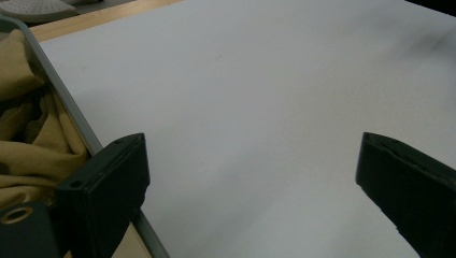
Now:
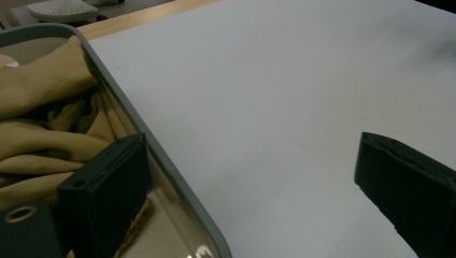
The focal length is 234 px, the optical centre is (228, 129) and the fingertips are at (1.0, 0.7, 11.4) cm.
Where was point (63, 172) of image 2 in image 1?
[3, 187]
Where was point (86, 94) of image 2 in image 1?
[34, 95]
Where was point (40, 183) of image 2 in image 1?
out of view
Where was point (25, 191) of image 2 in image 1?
out of view
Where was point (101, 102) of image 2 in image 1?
[52, 105]
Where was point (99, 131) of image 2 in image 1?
[47, 139]
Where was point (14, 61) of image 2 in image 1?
out of view
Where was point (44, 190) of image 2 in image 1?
out of view
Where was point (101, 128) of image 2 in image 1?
[50, 135]
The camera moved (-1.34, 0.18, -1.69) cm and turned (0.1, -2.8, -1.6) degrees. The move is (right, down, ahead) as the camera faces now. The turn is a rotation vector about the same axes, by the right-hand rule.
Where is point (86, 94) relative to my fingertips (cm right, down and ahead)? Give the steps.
In image 1: (34, 95)
Lens distortion: small
Corrected for the turn = (34, 95) rotated by (-0.1, 2.8, 1.6) degrees = (54, 92)
Disparity in x = 54 - 86 = -32 px
Pixels from centre = 54 - 228 = -174 px
Depth = (focal length * move right - pixels from centre * move ahead) / disparity = (234 * (-1.34) - (-174) * (-1.69)) / (-32) = (-313.56 - 294.06) / (-32) = -607.62 / (-32) = 19.0 cm
Right of the camera = (x - centre x) * depth / focal length = (86 - 228) * 19.0 / 234 = -11.5 cm
Down from the camera = (y - centre y) * depth / focal length = (94 - 129) * 19.0 / 234 = -2.8 cm
From the fingertips = (right, down, depth) - fingertips = (-11.5, -2.8, 19.0) - (1.0, 0.7, 11.4) = (-12.5, -3.5, 7.6) cm
Between the fingers? no
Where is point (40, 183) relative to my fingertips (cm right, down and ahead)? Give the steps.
In image 1: out of view, so can't triangulate
Depth by eye ≈ 13.6 cm
Right of the camera = (x - centre x) * depth / focal length = (40 - 228) * 13.6 / 234 = -10.9 cm
Down from the camera = (y - centre y) * depth / focal length = (183 - 129) * 13.6 / 234 = 3.1 cm
From the fingertips = (right, down, depth) - fingertips = (-10.9, 3.1, 13.6) - (1.0, 0.7, 11.4) = (-11.9, 2.4, 2.2) cm
Between the fingers? no
